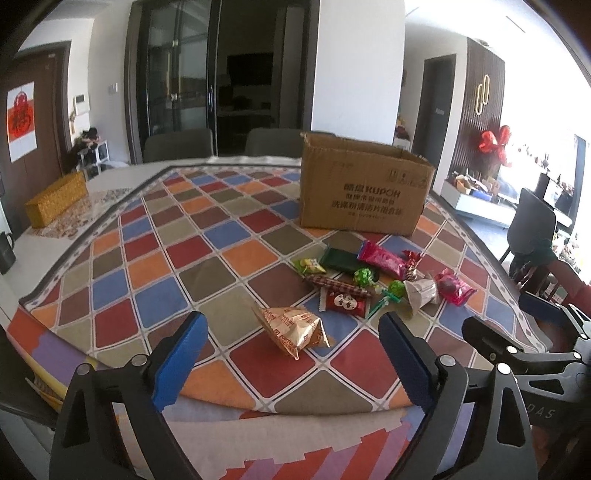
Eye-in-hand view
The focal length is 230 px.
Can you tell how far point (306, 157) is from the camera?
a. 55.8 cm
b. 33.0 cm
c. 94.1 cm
b
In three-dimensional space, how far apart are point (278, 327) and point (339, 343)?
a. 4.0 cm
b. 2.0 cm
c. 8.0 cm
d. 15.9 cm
c
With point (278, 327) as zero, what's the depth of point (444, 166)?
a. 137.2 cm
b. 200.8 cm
b
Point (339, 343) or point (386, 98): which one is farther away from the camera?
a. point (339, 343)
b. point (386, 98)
b
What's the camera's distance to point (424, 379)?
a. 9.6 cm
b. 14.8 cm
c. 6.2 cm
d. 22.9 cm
c
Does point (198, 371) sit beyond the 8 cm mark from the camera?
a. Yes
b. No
a
